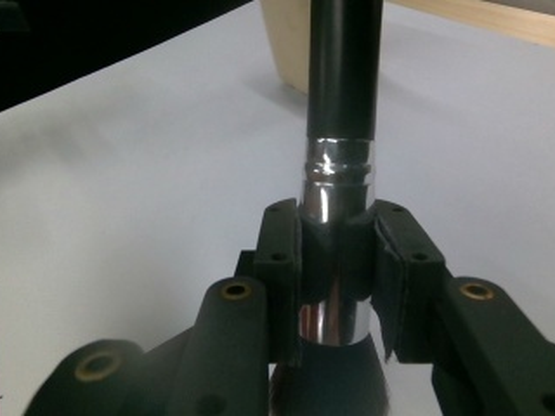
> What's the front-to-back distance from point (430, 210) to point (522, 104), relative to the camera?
46 mm.
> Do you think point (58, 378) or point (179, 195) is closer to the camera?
Point (58, 378).
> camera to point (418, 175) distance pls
264 mm.
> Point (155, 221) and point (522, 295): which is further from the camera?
Point (155, 221).
